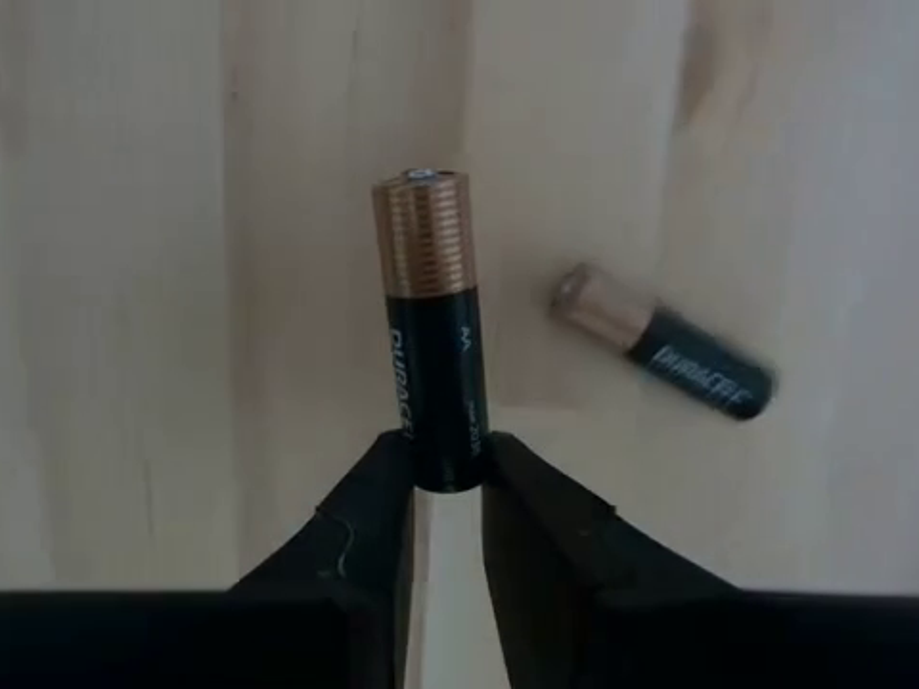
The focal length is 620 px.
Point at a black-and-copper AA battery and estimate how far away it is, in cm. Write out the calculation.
Position in the image: (422, 200)
Edge pixels: (419, 171), (446, 491)
Size in the image = √((446 - 419)² + (491 - 171)²) = 321 px
True size ≈ 4.9 cm
Distance = focal length · true size / size in the image = 620 · 4.9 / 321 = 9.5 cm
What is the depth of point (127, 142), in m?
0.125
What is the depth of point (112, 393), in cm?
13.9
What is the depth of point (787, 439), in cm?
14.2
